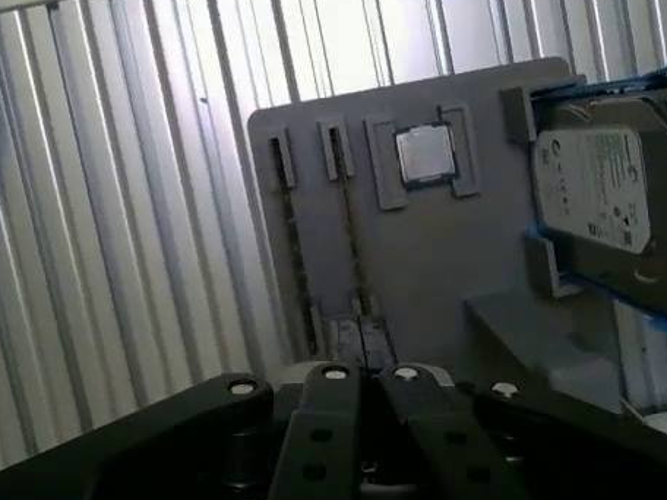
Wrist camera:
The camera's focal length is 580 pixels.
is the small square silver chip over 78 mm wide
No
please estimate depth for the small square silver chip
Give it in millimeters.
The small square silver chip appears at a camera distance of 352 mm.
